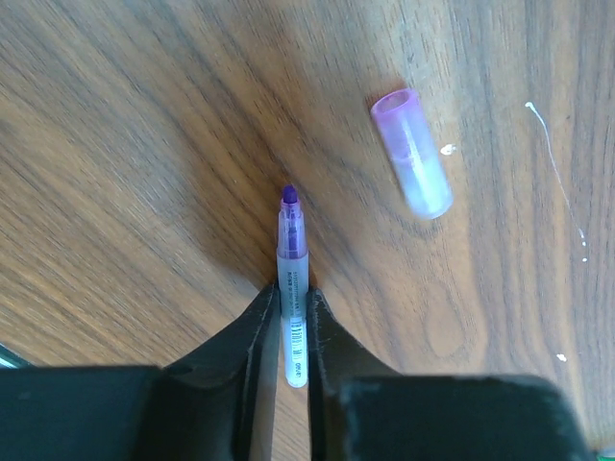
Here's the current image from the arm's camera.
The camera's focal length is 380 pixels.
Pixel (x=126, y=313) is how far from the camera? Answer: 15.1 centimetres
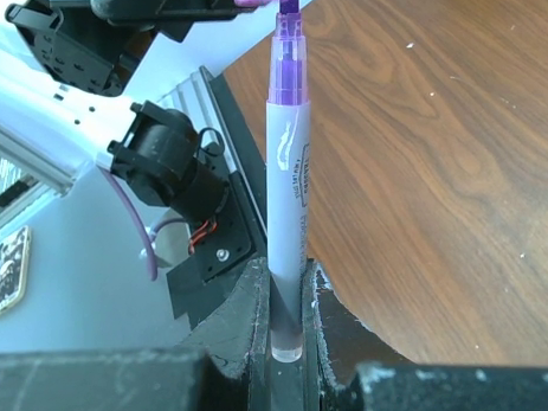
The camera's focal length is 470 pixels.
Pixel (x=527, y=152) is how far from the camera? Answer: 38.8 centimetres
